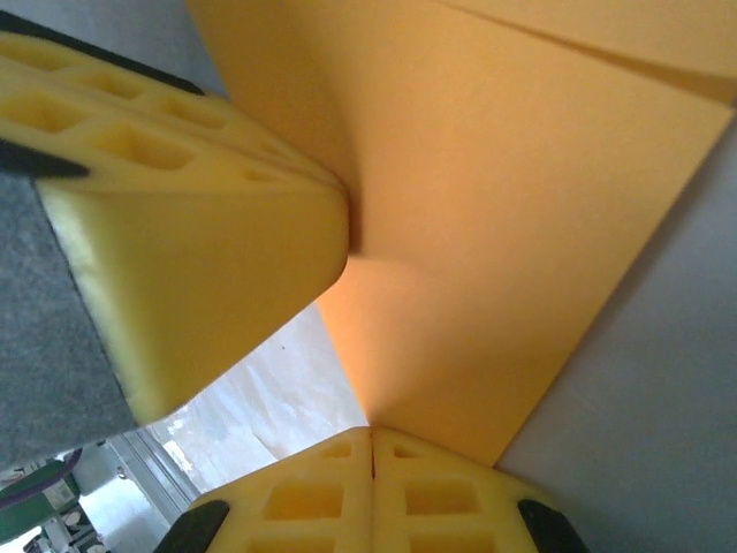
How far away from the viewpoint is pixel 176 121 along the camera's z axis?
0.221ft

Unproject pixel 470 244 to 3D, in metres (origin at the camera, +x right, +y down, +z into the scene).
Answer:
(0.014, -0.005, 0.062)

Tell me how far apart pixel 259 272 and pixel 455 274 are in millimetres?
27

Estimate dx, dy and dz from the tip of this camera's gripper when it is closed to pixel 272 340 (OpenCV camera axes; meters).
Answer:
(-0.024, -0.021, 0.016)

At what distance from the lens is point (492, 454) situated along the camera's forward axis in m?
0.072

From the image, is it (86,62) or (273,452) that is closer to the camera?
(86,62)

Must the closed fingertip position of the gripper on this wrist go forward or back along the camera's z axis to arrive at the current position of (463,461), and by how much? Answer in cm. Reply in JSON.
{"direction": "back", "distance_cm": 1.8}

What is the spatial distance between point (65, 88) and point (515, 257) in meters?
0.065

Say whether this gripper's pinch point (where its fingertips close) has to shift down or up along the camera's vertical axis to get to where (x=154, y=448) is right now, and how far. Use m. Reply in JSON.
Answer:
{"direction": "down", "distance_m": 0.054}

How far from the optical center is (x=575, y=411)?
0.197 ft

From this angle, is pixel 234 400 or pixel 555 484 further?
pixel 234 400

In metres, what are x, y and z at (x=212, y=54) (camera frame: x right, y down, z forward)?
(-0.029, -0.043, 0.084)

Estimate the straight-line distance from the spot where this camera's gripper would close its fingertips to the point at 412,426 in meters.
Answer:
0.015

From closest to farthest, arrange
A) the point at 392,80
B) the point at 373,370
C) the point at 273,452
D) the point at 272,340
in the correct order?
the point at 392,80
the point at 373,370
the point at 272,340
the point at 273,452

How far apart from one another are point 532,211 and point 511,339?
0.018 meters

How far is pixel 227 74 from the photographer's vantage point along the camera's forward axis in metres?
0.083

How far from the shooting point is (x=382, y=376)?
84 mm

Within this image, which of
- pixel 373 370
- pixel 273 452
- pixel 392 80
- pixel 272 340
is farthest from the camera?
pixel 273 452

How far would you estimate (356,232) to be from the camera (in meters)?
0.075

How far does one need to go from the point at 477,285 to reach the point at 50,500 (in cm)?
77.2

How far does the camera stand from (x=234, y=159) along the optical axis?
63mm

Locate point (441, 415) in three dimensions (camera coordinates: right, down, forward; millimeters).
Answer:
(12, 23, 77)

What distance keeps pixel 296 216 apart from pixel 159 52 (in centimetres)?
6.5

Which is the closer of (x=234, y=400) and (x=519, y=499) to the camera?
(x=519, y=499)

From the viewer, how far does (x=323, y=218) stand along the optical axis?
67mm

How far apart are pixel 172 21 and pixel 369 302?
0.070 meters

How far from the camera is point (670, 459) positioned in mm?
54
